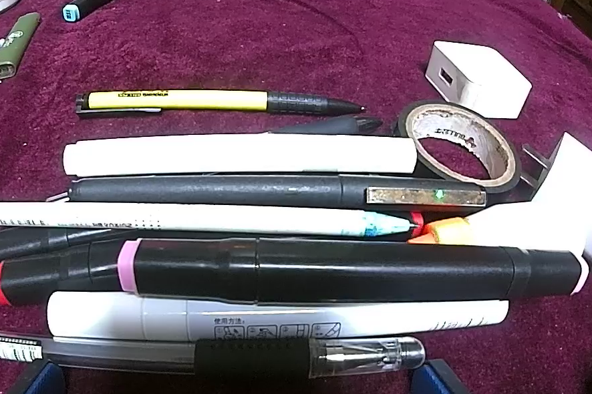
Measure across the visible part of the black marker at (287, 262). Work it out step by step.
Actual size ≈ 1.7 cm
Edge pixels: (287, 238), (288, 304)
Apparent size = √((288 − 287)² + (304 − 238)²) = 66 px
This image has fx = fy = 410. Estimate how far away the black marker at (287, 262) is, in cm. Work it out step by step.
Distance = focal length × actual size ÷ apparent size = 410 × 1.7 ÷ 66 = 10.6 cm
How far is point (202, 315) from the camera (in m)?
0.108
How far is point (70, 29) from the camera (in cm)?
25.2
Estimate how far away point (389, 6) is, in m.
0.277
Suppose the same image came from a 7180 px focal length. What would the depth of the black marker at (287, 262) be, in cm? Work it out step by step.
Distance = focal length × actual size ÷ apparent size = 7180 × 1.7 ÷ 66 = 184.9 cm
